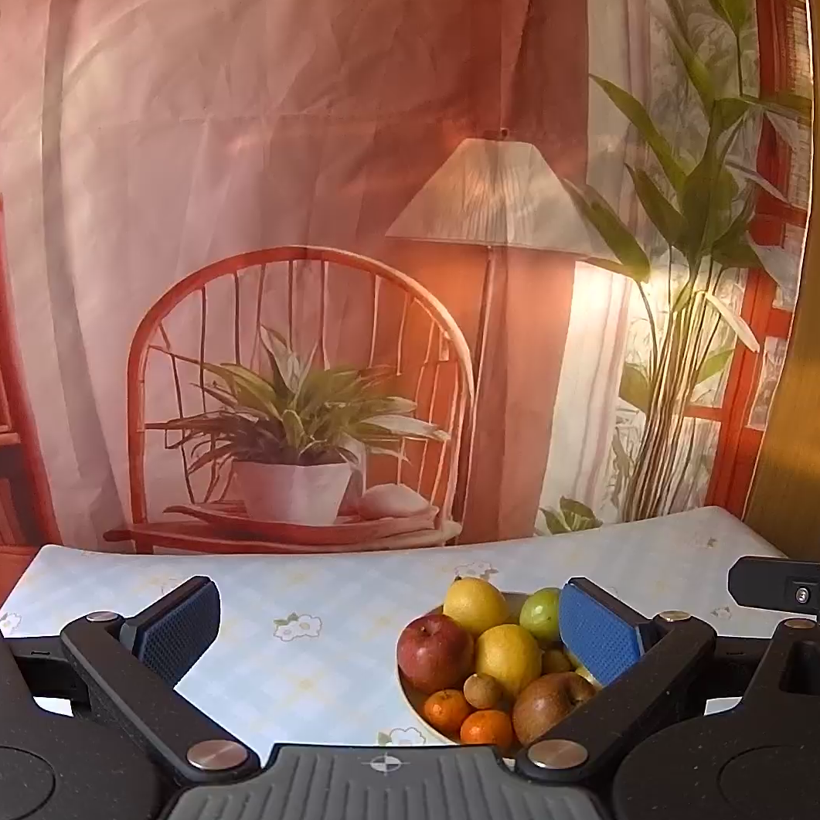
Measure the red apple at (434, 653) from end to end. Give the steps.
Actual span ≈ 6.0 cm
Endpoints: (406, 683), (461, 626)
Apparent span = sqrt((461 - 406)^2 + (683 - 626)^2) = 79 px
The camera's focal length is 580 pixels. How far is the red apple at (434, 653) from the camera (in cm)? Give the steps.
Distance from the camera = focal length * actual span / apparent span = 580 * 6.0 / 79 = 44.1 cm
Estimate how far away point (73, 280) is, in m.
0.546
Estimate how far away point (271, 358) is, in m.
0.622
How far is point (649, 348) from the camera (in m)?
0.692
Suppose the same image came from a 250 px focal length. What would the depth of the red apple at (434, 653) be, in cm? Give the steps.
Distance from the camera = focal length * actual span / apparent span = 250 * 6.0 / 79 = 19.0 cm
